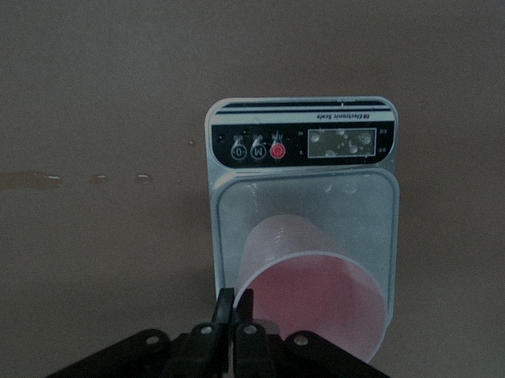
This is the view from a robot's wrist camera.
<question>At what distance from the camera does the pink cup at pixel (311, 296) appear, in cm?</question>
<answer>19.6 cm.</answer>
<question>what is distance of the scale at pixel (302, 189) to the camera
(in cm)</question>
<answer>23.1 cm.</answer>
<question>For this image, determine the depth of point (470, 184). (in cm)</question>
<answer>27.4 cm.</answer>
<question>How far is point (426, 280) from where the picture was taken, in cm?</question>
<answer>29.4 cm.</answer>
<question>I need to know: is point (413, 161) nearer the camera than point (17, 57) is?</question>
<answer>No.</answer>
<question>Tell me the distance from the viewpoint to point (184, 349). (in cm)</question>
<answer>10.2 cm.</answer>
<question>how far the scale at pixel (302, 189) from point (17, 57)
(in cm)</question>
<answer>22.7 cm.</answer>
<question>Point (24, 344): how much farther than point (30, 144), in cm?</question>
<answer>3.7 cm.</answer>
